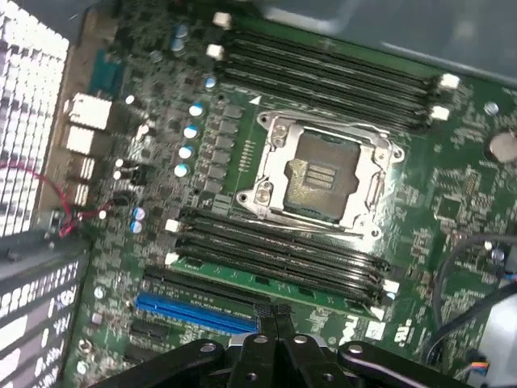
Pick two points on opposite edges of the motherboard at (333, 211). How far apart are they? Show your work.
Real span ≈ 29.2 cm
Opposite edges: (96, 190), (508, 228)
Span in the image = sqrt((508 - 96)^2 + (228 - 190)^2) = 414 px
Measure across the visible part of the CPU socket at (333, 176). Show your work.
Real span ≈ 8.4 cm
Opposite edges: (261, 160), (382, 187)
Span in the image = sqrt((382 - 261)^2 + (187 - 160)^2) = 124 px
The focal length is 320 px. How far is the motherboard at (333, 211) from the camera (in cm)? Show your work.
Depth = focal length * real span / span in the image = 320 * 29.2 / 414 = 22.6 cm
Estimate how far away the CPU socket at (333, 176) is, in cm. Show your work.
Depth = focal length * real span / span in the image = 320 * 8.4 / 124 = 21.7 cm
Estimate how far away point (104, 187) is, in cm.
22.3
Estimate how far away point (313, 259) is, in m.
0.223
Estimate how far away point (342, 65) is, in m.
0.212
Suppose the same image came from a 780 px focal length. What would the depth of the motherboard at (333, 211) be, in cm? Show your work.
Depth = focal length * real span / span in the image = 780 * 29.2 / 414 = 55.0 cm
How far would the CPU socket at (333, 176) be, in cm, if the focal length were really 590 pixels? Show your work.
Depth = focal length * real span / span in the image = 590 * 8.4 / 124 = 40.0 cm
